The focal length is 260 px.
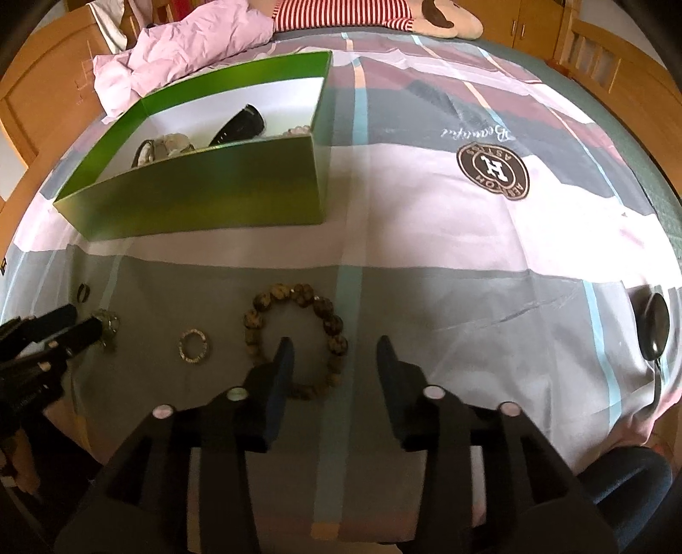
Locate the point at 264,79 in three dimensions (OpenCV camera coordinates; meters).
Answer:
(-0.086, -0.232, 0.235)

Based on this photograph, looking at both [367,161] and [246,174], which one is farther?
[367,161]

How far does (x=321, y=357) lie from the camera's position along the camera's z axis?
0.14 meters

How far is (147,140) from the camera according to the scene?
19.5cm

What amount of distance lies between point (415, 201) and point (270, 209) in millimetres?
106

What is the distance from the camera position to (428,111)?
0.831 feet

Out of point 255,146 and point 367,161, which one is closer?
point 255,146

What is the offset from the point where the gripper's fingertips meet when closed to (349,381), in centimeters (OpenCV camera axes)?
(0.6, 1.9, 0.2)

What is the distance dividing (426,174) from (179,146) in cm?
24.6

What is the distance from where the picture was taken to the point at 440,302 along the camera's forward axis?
0.490 feet

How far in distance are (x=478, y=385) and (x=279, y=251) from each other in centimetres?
15.0

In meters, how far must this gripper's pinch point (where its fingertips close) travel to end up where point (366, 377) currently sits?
0.02

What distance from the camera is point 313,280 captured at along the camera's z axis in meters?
0.16

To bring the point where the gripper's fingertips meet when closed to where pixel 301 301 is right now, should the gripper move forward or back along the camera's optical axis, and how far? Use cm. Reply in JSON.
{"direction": "forward", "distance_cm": 2.2}

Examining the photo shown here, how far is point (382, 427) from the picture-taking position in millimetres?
118

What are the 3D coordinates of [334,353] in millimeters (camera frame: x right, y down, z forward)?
(-1, 41, 138)

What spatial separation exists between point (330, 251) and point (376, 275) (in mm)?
34

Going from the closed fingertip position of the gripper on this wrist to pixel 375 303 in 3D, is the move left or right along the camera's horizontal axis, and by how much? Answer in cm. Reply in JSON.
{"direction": "right", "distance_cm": 2.1}

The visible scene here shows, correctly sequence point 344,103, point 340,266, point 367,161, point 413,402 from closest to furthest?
point 413,402 < point 340,266 < point 367,161 < point 344,103

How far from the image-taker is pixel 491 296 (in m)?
0.15

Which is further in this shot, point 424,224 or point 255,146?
point 424,224

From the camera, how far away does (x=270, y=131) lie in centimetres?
24.4

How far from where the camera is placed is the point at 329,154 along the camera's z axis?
8.07 inches

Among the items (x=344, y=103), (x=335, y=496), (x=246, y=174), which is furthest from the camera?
(x=344, y=103)

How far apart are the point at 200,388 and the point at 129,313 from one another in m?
0.09

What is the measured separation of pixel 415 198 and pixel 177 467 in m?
0.21

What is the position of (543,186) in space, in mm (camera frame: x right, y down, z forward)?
(207, -92, 191)
